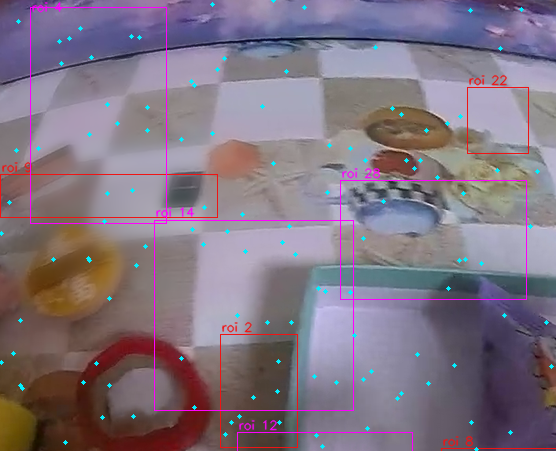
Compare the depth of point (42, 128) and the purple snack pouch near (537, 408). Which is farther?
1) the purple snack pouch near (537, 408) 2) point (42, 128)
2)
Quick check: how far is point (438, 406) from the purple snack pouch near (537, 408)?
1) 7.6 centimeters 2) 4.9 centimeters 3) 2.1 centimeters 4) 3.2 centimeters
2)
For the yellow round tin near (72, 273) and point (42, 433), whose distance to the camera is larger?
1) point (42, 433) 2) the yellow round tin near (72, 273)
2)
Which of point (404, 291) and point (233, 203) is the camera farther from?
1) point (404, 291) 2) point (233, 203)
2)
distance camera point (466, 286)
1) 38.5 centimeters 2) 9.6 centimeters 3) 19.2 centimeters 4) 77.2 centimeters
3)
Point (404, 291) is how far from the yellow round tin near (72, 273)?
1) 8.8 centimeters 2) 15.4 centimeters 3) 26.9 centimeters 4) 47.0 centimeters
2)
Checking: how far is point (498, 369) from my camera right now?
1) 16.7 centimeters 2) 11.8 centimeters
1)
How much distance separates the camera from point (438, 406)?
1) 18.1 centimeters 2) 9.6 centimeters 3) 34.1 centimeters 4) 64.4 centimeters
1)
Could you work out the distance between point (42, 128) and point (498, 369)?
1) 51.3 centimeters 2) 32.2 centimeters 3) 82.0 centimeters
2)
